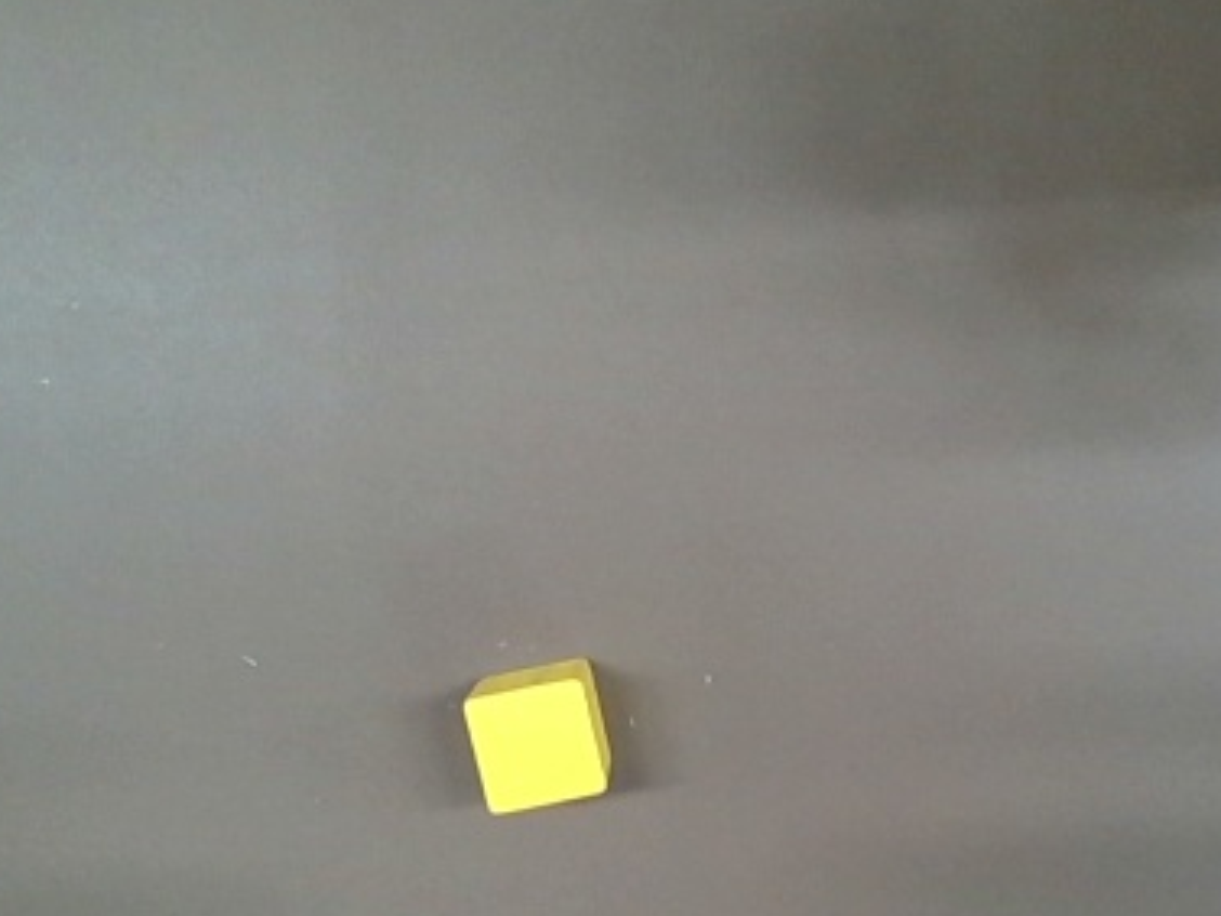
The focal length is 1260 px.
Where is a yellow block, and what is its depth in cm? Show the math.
Position in the image: (537, 729)
Edge pixels: (524, 669), (551, 803)
Span in the image = √((551 − 524)² + (803 − 669)²) = 137 px
True span ≈ 5.6 cm
Distance = focal length × true span ÷ span in the image = 1260 × 5.6 ÷ 137 = 51.5 cm
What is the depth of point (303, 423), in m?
0.534
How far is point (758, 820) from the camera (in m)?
0.565
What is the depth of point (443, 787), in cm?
56.1
